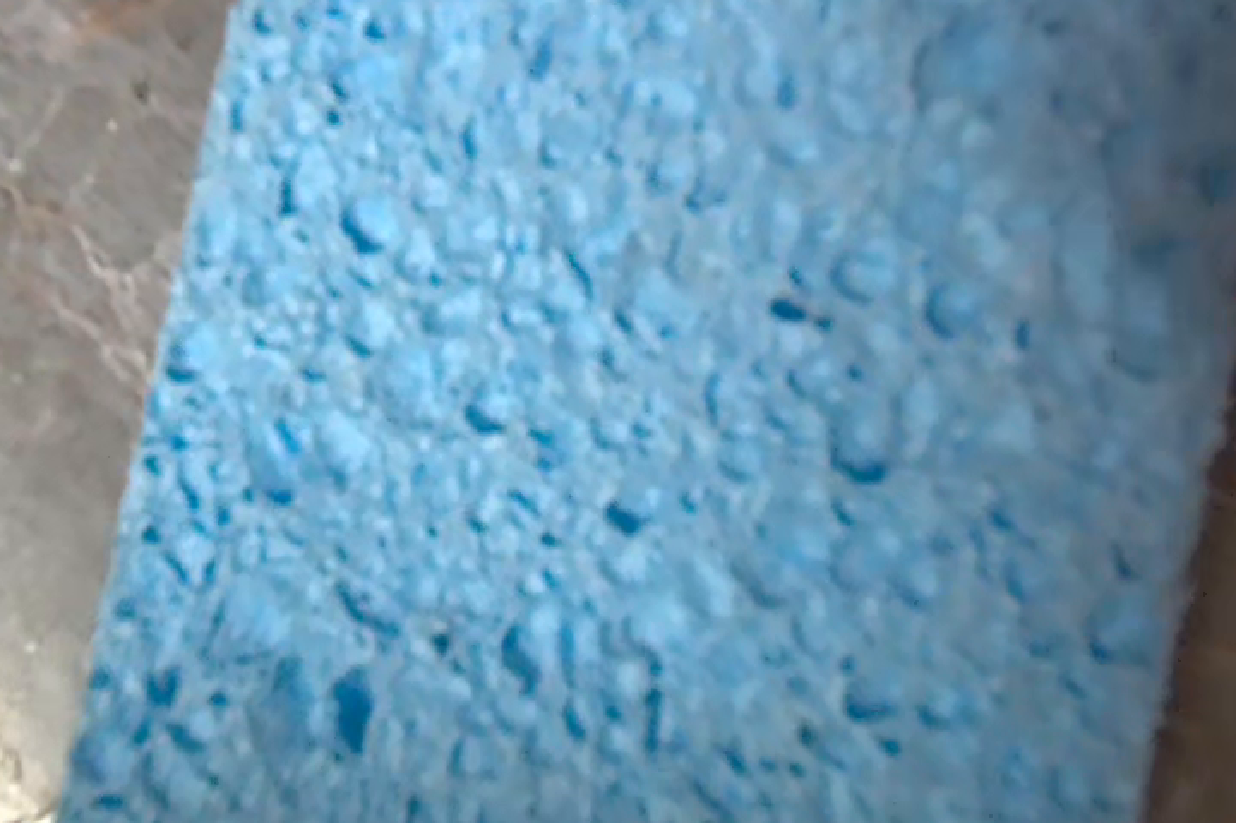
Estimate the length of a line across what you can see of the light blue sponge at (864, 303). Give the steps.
Physical size: about 7.4 cm
Edge pixels: (202, 162), (1226, 381)
Size in the image = sqrt((1226 - 202)^2 + (381 - 162)^2) = 1047 px
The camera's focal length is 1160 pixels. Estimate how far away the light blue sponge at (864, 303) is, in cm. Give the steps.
Depth = focal length * physical size / size in the image = 1160 * 7.4 / 1047 = 8.2 cm
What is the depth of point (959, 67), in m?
0.082
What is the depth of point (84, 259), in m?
0.100
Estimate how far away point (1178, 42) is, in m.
0.082
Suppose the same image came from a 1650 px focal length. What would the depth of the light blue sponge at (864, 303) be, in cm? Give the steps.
Depth = focal length * physical size / size in the image = 1650 * 7.4 / 1047 = 11.7 cm
